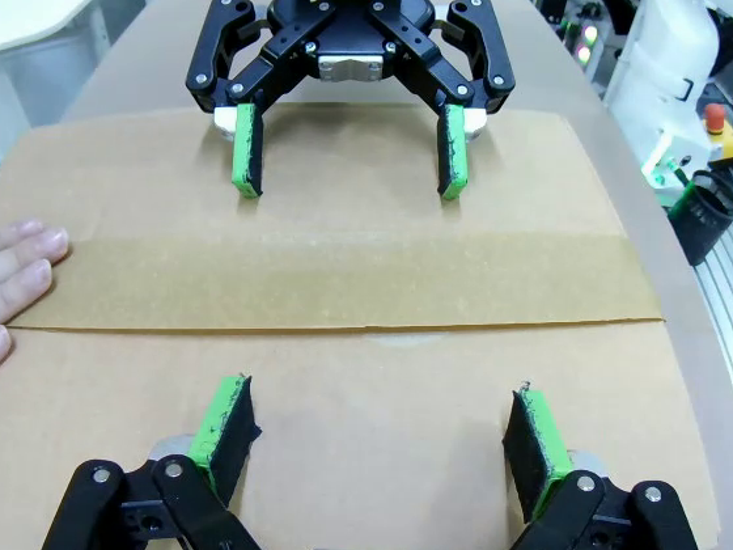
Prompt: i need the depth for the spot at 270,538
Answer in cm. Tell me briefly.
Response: The camera is 12.9cm from the spot at 270,538.

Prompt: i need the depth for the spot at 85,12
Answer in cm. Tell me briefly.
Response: The camera is 78.9cm from the spot at 85,12.

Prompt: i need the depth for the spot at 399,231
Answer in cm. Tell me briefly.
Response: The camera is 20.4cm from the spot at 399,231.

